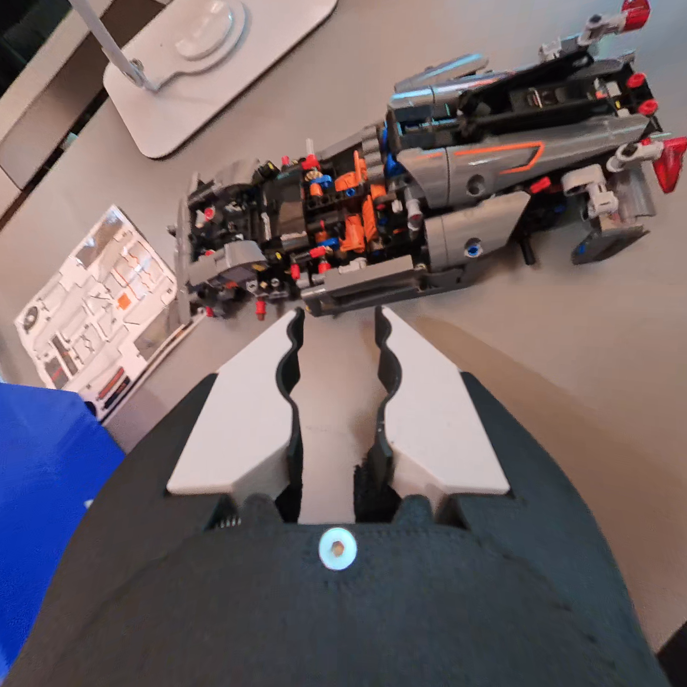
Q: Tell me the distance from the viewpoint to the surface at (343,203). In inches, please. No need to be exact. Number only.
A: 7
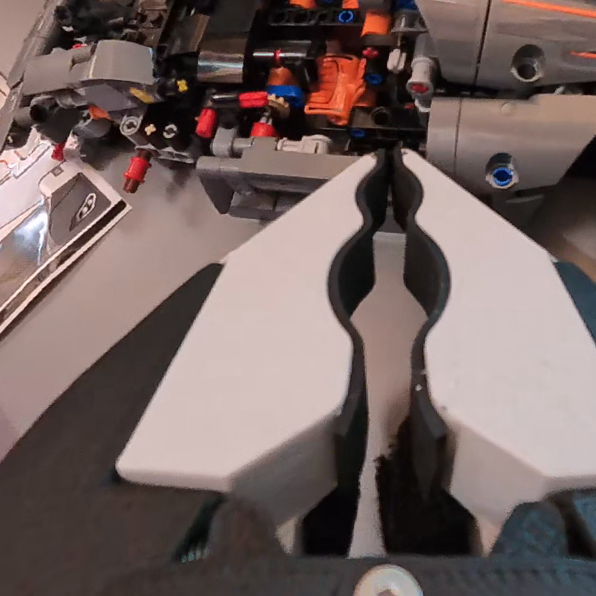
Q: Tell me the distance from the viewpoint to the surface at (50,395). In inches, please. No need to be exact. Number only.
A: 8
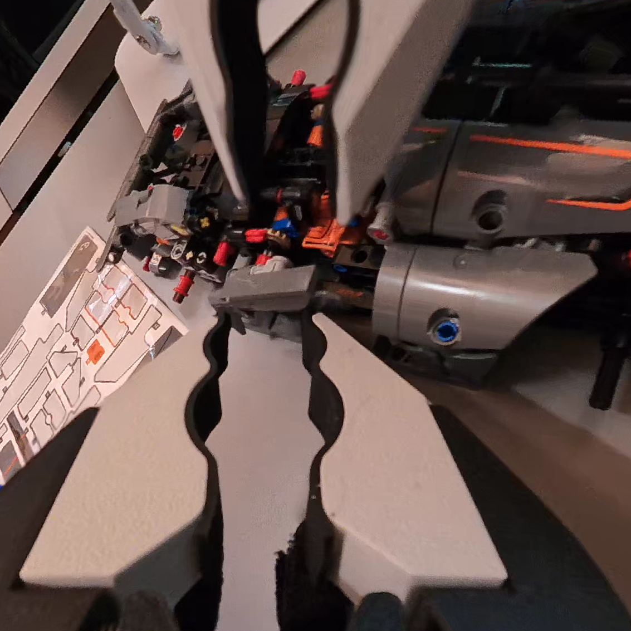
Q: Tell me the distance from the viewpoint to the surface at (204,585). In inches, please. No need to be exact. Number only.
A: 6
